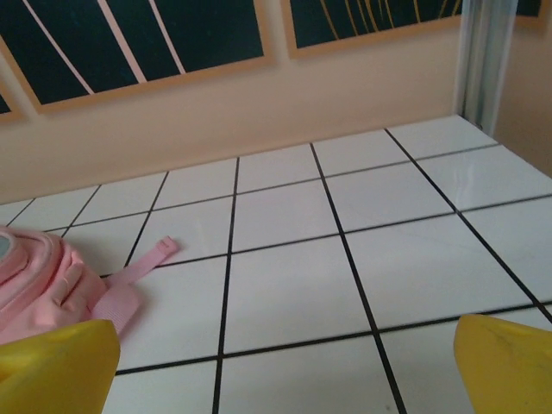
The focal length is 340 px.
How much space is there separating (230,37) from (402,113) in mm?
256

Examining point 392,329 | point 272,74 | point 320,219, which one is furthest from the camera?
point 272,74

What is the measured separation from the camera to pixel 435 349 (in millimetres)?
196

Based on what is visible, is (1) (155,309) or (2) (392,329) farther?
(1) (155,309)

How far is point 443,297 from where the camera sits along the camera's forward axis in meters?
0.223

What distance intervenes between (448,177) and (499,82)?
7.57 inches

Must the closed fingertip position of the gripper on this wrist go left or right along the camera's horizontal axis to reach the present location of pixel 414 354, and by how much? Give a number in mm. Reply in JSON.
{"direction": "right", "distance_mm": 78}

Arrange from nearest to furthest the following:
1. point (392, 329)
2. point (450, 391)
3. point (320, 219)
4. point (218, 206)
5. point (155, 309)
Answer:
point (450, 391), point (392, 329), point (155, 309), point (320, 219), point (218, 206)

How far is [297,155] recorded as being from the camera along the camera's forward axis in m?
0.435

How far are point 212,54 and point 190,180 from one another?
16.3cm

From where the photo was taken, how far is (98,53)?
1.393 ft

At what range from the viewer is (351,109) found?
478 mm

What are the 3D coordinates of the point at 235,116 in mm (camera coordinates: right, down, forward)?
(-56, -132, 475)

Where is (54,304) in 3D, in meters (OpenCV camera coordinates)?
(-0.137, 0.059, 0.210)

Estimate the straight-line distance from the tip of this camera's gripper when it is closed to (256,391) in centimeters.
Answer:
12.4

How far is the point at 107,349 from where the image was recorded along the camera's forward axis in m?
0.090

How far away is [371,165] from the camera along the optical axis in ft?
1.247

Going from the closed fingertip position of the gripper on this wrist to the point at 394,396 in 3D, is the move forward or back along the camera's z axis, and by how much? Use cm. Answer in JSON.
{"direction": "forward", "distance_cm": 8.6}

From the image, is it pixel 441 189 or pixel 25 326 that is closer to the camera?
pixel 25 326

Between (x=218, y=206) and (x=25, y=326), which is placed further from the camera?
(x=218, y=206)

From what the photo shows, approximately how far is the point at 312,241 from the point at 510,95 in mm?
328

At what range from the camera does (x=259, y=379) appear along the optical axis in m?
0.201

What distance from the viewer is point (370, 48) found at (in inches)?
17.22

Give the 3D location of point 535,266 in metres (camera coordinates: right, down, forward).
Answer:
(0.176, 0.038, 0.228)

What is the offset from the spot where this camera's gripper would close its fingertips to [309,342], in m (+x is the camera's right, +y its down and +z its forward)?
(0.019, 0.049, 0.122)

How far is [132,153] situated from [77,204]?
107 mm

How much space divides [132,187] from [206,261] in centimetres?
21.4
